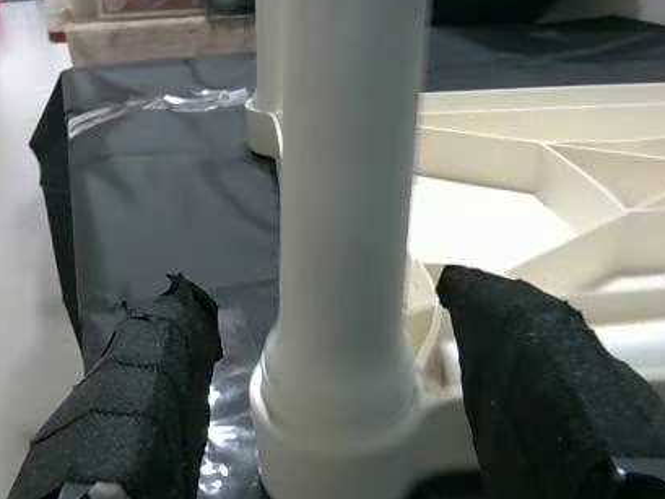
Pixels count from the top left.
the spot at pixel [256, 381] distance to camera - 0.201 metres
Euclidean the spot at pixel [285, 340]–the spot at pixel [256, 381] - 0.026 metres
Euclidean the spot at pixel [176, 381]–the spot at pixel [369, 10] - 0.093 metres
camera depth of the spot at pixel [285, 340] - 0.183 metres
